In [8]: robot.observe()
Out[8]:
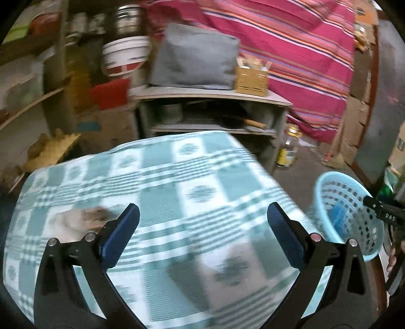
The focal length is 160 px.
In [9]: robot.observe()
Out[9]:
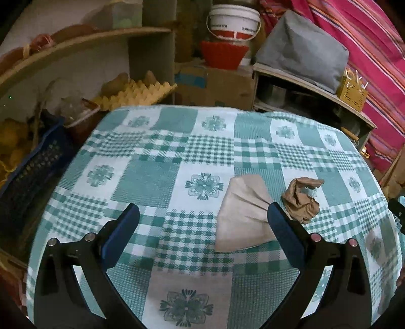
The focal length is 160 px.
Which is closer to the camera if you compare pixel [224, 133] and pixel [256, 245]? Pixel [256, 245]
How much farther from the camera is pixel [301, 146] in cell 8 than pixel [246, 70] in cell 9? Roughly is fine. 800 mm
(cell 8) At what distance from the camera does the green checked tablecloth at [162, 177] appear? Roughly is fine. 321 mm
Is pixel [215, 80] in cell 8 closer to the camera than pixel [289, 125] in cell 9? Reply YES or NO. NO
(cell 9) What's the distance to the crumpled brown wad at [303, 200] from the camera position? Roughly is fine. 162 mm
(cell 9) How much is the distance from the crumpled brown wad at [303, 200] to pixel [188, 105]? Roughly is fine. 658 mm
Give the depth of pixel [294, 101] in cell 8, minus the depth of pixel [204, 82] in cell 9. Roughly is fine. 390 mm
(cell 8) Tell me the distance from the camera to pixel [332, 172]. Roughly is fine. 298 mm
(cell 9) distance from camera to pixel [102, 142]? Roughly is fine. 256 mm
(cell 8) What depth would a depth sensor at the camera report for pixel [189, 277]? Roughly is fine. 164 mm
